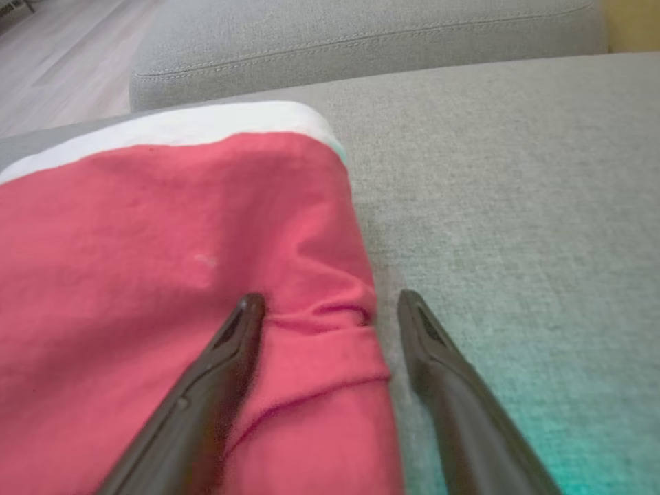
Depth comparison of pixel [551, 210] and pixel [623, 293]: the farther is pixel [551, 210].
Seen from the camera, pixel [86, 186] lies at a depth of 101 millimeters.
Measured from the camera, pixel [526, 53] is 374 millimeters away.
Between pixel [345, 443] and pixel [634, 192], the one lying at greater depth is pixel [634, 192].
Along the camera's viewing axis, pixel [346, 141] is 163 millimeters out.
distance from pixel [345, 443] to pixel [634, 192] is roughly 137 millimeters
